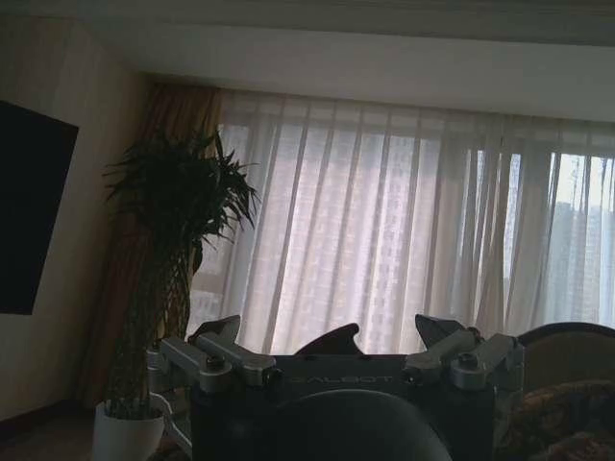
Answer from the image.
Next, the distance between the surface at x=462, y=57 and the surface at x=558, y=146.
Answer: about 1.11 m
Calculate the distance from the surface at x=558, y=390 to the surface at x=345, y=312.
Answer: about 1.20 m
Which is closer to the camera if you compare the surface at x=558, y=390 and the surface at x=362, y=303?
Answer: the surface at x=558, y=390
What's the depth to the surface at x=60, y=349?
Answer: about 2.25 m
From the camera's point of view, which is nearer: the surface at x=462, y=57 or the surface at x=345, y=312?
Answer: the surface at x=462, y=57
Tell me the distance from the viewpoint to the surface at x=558, y=146.
Answer: about 2.41 m
Let me know the depth of the surface at x=232, y=213.
Answer: about 2.41 m
What's the as-the-crow-flies distance from the surface at x=60, y=349 to the surface at x=362, y=303?
Answer: about 1.86 m
